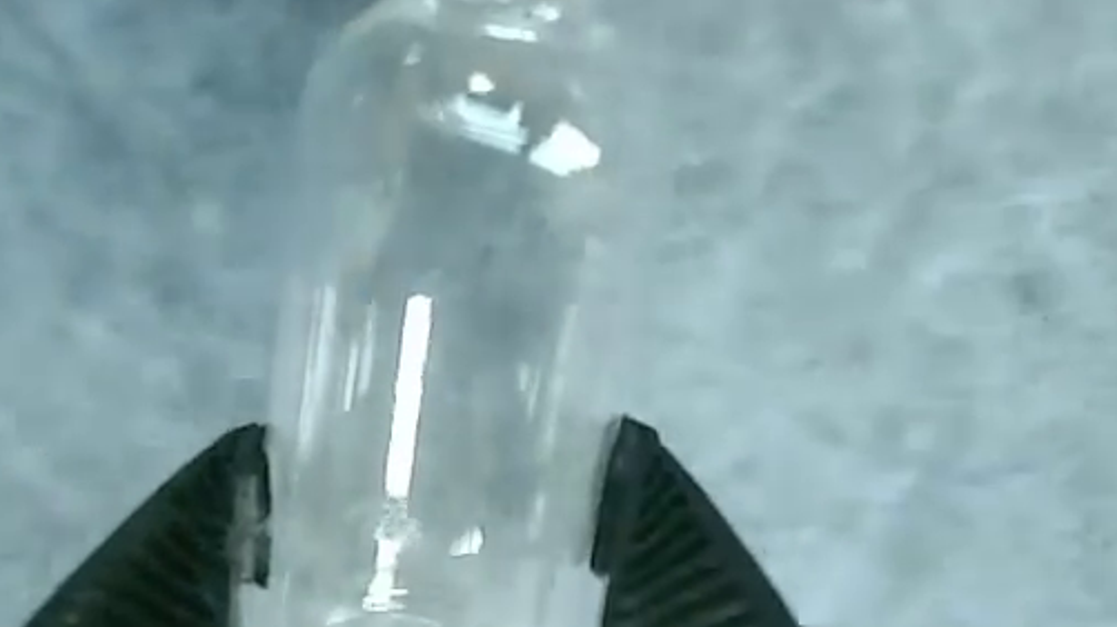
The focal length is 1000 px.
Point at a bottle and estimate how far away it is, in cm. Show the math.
Pixel: (435, 470)
Opposite edges: (285, 308), (574, 321)
Span in the image = √((574 − 285)² + (321 − 308)²) = 289 px
Physical span ≈ 3.8 cm
Distance = focal length × physical span / span in the image = 1000 × 3.8 / 289 = 13.1 cm
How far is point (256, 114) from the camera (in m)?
0.127
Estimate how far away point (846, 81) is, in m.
0.130
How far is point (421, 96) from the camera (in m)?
0.119
